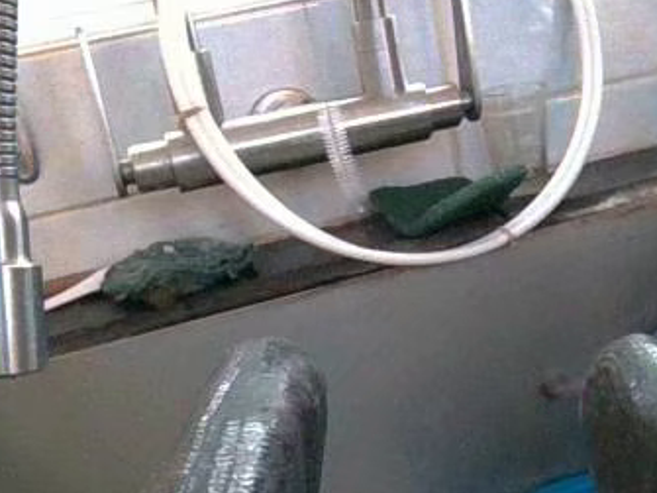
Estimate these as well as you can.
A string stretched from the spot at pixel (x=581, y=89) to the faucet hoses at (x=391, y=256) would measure 16.5 cm.
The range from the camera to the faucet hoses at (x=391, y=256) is 38.0 cm.
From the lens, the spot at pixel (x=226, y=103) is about 43.2 cm away.
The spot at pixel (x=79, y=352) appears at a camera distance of 37.5 cm.
